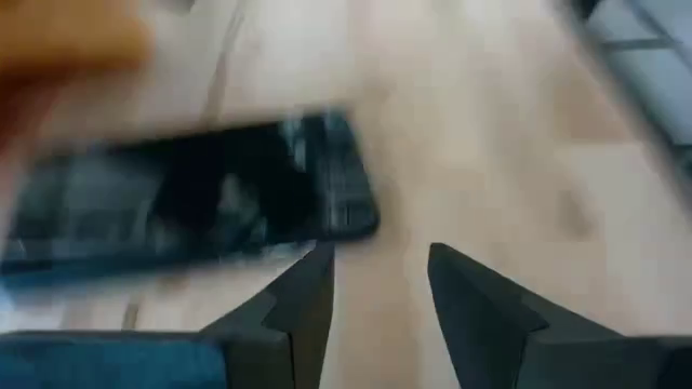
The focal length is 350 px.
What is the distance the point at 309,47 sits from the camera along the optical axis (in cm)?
21.7

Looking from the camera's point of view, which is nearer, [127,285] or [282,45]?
[127,285]

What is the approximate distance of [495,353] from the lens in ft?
0.218

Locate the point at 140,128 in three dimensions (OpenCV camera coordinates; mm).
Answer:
(-104, -35, 174)

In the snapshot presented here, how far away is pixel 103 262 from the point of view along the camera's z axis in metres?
0.132

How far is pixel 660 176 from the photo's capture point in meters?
0.176

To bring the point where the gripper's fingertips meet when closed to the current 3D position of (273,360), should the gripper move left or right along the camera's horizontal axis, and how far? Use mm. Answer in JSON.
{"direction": "left", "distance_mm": 21}

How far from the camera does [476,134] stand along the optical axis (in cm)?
18.4

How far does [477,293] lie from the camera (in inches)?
2.88

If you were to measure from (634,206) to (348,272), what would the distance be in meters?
0.140

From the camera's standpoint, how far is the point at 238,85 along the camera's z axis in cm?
19.4

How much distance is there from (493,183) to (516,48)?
117mm

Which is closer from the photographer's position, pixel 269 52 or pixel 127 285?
pixel 127 285

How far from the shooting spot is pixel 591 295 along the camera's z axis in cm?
14.0

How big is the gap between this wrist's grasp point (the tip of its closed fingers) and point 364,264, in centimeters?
3.4

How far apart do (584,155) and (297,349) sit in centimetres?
18.4

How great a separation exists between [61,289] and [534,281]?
0.183 m

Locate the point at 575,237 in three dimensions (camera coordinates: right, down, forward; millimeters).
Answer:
(101, 17, 154)

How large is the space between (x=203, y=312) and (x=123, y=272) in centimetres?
3.6

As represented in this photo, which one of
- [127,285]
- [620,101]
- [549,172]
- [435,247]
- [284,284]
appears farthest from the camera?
[620,101]

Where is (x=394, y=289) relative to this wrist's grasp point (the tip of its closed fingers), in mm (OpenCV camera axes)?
(8, 17, 28)

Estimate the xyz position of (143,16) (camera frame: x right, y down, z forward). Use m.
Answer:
(-0.132, -0.117, 0.224)

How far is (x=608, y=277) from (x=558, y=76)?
0.430ft

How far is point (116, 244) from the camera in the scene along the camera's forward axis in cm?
13.7

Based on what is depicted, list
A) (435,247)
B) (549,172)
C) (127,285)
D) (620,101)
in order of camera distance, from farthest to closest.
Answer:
(620,101) > (549,172) > (127,285) > (435,247)

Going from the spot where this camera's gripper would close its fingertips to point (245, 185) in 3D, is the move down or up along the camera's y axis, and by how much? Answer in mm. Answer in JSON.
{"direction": "up", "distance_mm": 25}

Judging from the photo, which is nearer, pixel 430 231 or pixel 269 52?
pixel 430 231
